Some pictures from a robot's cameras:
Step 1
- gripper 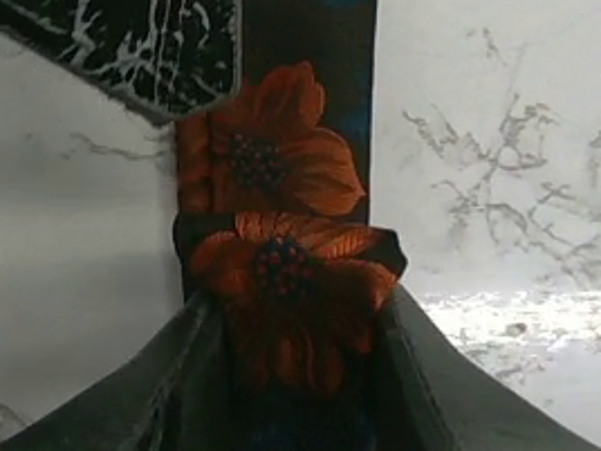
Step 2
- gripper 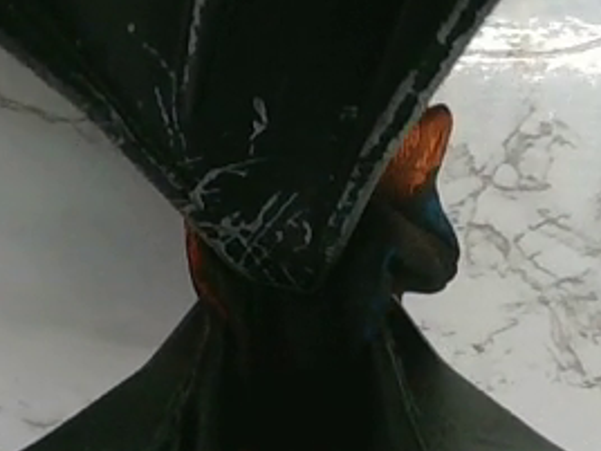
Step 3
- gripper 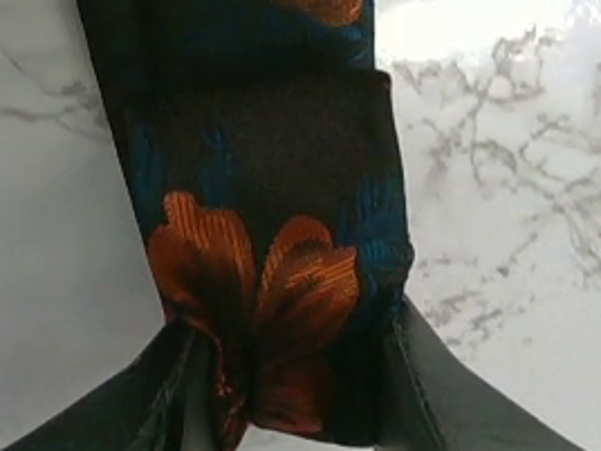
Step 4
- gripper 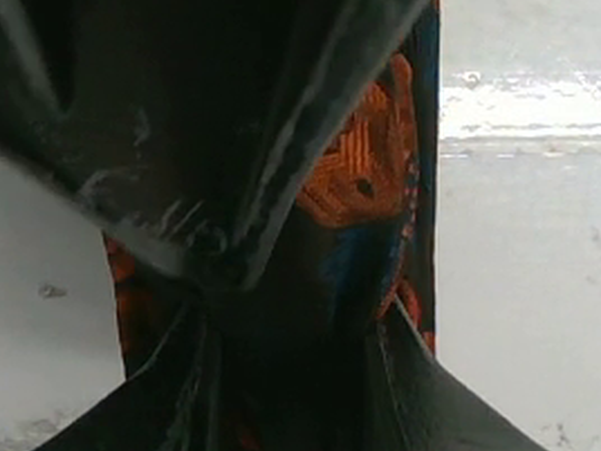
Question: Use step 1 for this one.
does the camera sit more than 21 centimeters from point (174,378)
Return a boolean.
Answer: False

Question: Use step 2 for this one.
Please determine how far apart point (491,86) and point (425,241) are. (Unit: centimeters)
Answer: 3.4 centimeters

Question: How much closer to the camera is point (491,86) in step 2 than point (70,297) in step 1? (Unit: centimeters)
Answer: 3.8 centimeters

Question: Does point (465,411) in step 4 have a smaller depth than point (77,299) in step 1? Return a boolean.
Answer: True

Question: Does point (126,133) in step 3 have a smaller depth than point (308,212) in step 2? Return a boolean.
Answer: False

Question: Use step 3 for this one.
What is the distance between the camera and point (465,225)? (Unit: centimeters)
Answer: 15.9 centimeters

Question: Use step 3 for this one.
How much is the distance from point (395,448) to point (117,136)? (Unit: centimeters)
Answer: 6.2 centimeters

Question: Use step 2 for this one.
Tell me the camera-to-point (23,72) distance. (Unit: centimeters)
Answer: 14.1 centimeters

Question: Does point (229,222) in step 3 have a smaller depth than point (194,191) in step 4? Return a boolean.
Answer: False

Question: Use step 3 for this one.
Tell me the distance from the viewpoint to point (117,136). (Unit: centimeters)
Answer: 13.1 centimeters

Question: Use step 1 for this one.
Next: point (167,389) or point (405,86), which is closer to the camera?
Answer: Point (167,389)

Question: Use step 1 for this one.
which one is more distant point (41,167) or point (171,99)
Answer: Point (41,167)

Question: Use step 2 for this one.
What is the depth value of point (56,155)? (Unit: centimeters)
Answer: 14.8 centimeters

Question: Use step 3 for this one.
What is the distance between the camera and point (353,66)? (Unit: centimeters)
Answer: 13.2 centimeters

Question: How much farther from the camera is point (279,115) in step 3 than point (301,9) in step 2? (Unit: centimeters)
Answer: 4.7 centimeters

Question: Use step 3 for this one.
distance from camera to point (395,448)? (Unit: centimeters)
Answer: 10.1 centimeters

